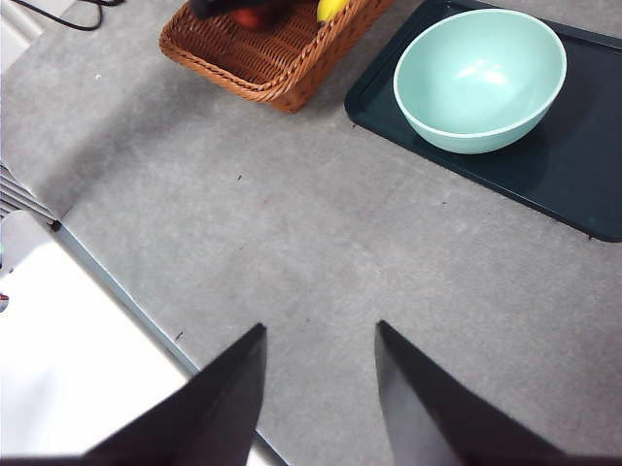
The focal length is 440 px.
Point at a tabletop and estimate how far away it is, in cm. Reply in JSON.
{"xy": [321, 244], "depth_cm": 37.1}
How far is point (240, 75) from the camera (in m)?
0.480
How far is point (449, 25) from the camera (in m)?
0.362
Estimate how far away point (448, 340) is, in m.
0.310
